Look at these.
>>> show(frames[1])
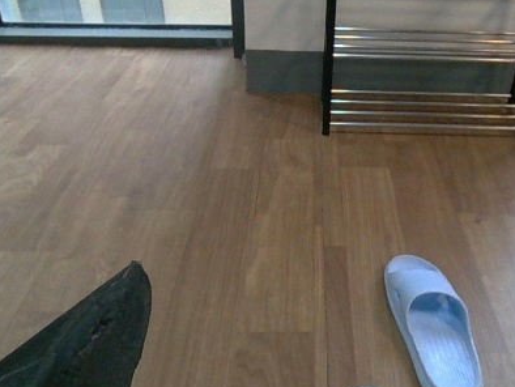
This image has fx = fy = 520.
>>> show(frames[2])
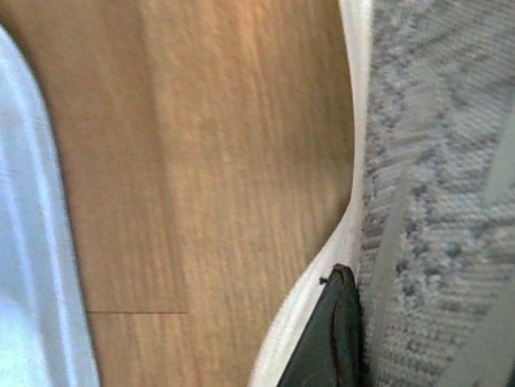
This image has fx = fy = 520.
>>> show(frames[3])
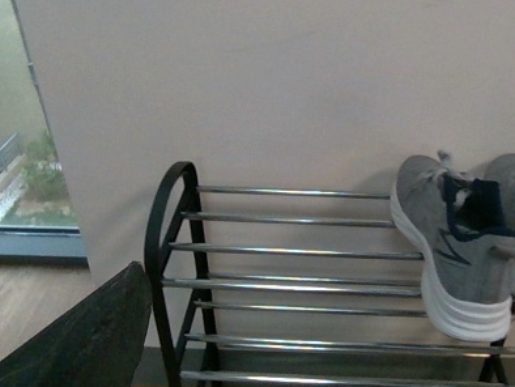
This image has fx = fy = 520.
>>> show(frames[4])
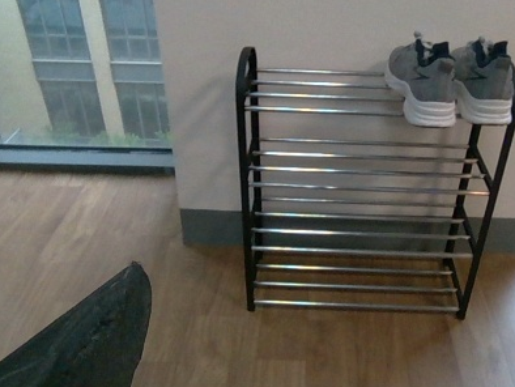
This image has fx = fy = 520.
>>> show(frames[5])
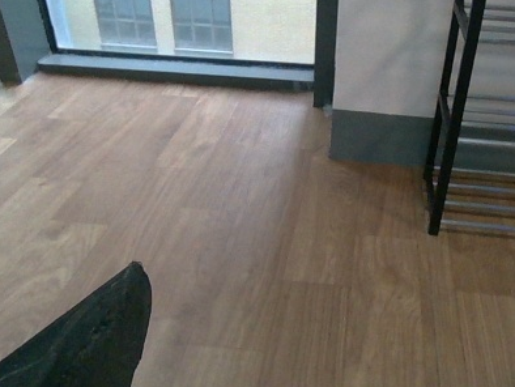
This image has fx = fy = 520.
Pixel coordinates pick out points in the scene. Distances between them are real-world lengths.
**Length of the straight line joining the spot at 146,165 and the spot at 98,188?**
4.6in.

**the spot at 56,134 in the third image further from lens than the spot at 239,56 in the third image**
Yes.

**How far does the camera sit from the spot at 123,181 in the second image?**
7.8in.

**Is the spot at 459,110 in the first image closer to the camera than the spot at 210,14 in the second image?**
No.

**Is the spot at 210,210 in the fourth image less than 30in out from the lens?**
No.

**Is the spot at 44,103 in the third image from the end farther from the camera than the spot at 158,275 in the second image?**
Yes.

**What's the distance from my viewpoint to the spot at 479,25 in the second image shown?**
2.9in.

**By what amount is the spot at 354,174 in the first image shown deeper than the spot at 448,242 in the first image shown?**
7.0in.

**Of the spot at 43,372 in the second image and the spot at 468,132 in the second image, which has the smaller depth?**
The spot at 468,132 in the second image.

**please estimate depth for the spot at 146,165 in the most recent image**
44.5in.

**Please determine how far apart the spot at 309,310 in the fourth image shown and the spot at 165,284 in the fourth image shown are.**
12.9in.

